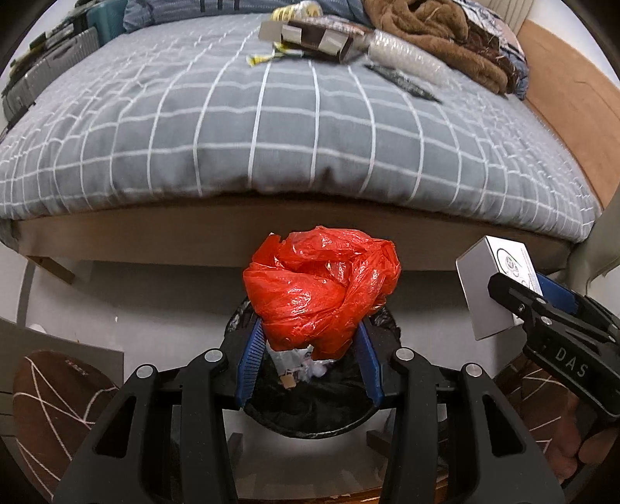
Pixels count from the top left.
The red plastic bag — how wide is it in reality?
Options: 6.8 centimetres | 10.3 centimetres
6.8 centimetres
Give the depth of the red plastic bag relative to the camera.
Options: 17.7 centimetres | 6.0 centimetres | 10.3 centimetres | 30.4 centimetres
10.3 centimetres
